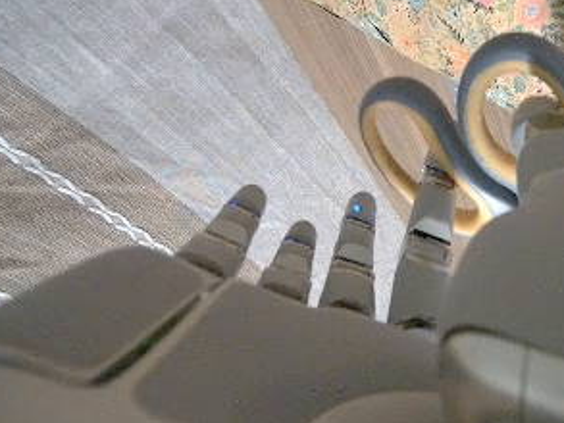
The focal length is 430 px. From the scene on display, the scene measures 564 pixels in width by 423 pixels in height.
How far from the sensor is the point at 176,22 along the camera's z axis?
536 mm

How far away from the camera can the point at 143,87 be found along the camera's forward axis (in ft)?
1.75

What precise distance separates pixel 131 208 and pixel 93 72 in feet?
0.45

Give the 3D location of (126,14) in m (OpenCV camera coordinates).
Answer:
(-0.150, -0.189, 0.512)

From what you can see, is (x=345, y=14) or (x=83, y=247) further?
(x=83, y=247)

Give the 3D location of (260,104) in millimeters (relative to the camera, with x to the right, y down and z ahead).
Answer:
(-22, -131, 603)

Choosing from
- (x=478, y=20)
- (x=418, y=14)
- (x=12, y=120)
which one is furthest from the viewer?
(x=12, y=120)

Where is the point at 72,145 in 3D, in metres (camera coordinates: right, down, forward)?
(-0.198, -0.062, 0.517)

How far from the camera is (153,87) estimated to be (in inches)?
21.22

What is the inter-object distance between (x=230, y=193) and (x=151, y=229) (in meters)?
0.10

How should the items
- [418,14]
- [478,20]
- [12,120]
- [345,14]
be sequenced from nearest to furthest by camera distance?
[478,20], [418,14], [345,14], [12,120]

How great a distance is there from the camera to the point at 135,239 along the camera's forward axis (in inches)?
22.16

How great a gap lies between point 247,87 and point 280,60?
5.9 centimetres

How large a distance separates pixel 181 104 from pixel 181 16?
0.09 metres

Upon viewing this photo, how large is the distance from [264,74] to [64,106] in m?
0.22

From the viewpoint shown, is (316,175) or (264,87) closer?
(264,87)

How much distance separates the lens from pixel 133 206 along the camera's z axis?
0.55 metres

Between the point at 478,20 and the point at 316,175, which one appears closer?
the point at 478,20

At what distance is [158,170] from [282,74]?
0.637 feet

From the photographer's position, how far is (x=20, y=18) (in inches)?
18.76

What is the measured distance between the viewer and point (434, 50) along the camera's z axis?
31.8 centimetres

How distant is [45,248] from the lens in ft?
1.72

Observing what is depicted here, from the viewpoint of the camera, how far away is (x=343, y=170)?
0.70 metres
